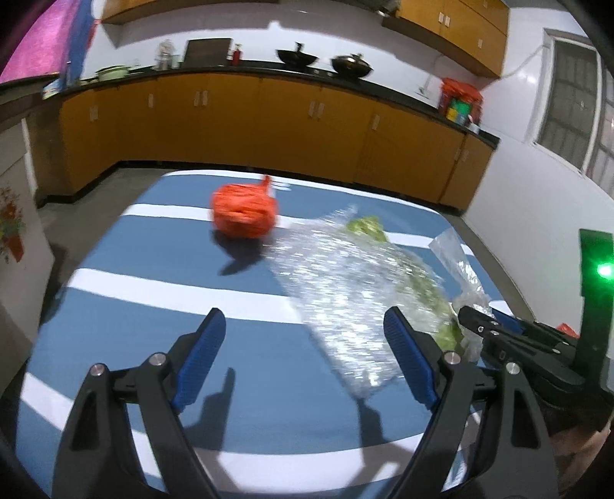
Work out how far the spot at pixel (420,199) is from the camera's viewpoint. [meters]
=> approximately 1.78 m
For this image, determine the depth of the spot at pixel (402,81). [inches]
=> approximately 61 in
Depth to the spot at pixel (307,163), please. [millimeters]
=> approximately 1525 mm
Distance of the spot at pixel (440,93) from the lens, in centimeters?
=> approximately 158 cm
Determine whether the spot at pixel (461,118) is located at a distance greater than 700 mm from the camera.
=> yes
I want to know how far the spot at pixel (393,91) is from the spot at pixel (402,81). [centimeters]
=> approximately 15 cm
